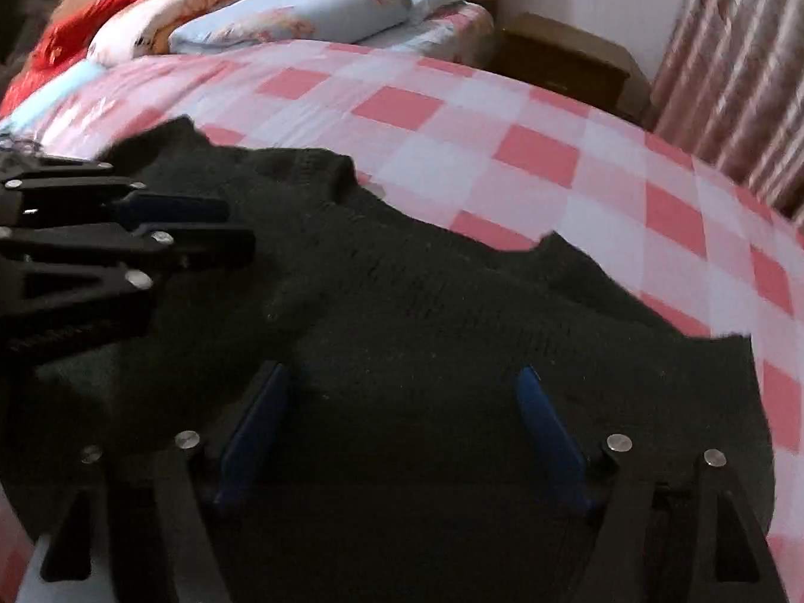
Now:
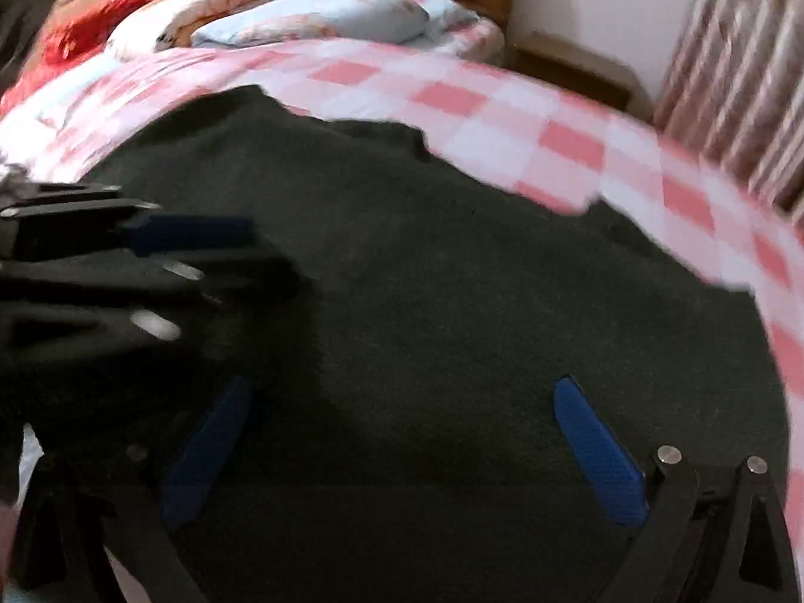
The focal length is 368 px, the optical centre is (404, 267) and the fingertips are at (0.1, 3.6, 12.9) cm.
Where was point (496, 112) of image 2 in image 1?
[450, 119]
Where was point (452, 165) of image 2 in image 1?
[380, 197]
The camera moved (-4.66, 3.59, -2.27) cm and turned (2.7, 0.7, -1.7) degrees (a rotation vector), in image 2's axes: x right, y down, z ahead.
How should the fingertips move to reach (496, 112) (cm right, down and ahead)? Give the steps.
Match in image 1: (450, 119)
Lens distortion: too large to triangulate
Depth ≈ 30.2 cm
Right of the camera ≈ 8.3 cm
Down from the camera ≈ -14.0 cm
From the fingertips = (right, down, depth) - fingertips = (8.3, -14.0, 30.2) - (0.1, 3.6, 12.9) = (8.2, -17.6, 17.3) cm
Between the fingers? no
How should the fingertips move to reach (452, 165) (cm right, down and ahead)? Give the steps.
Match in image 1: (380, 197)
Lens distortion: small
With the camera's turn undone = (380, 197) rotated by (-2.7, -0.7, 1.7) degrees = (378, 214)
Shift in x = 378 - 452 = -74 px
Pixels from centre = 378 - 404 = -26 px
Depth = (focal length * move right - pixels from centre * move ahead) / shift = (368 * (-4.66) - (-26) * (-2.27)) / (-74) = (-1714.88 - 59.02) / (-74) = -1773.9 / (-74) = 24.0 cm
Right of the camera ≈ 3.3 cm
Down from the camera ≈ -6.9 cm
From the fingertips = (right, down, depth) - fingertips = (3.3, -6.9, 24.0) - (0.1, 3.6, 12.9) = (3.2, -10.5, 11.1) cm
Between the fingers? no
